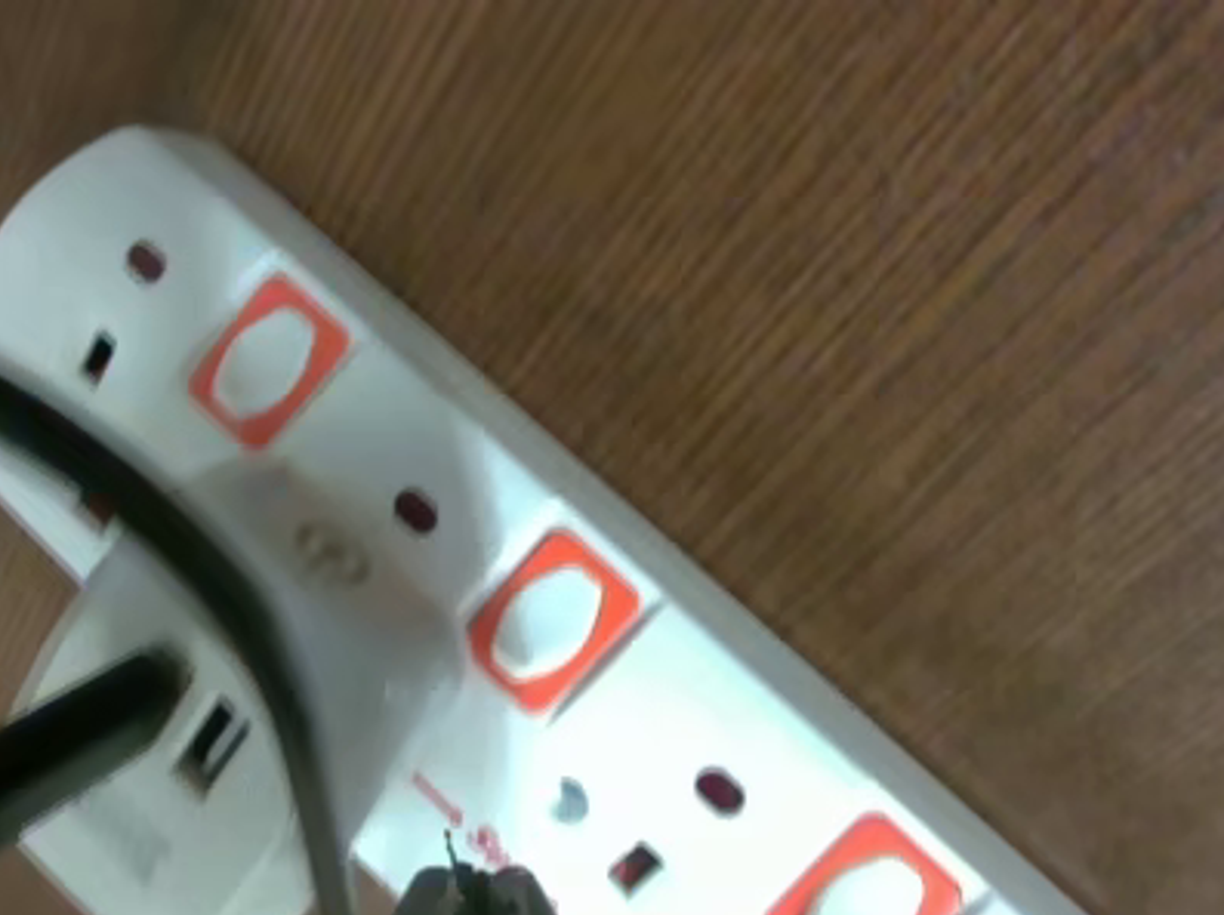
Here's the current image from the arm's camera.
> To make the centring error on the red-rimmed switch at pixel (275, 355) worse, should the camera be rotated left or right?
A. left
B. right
B.
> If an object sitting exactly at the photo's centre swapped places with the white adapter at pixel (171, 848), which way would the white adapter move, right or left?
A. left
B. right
B.
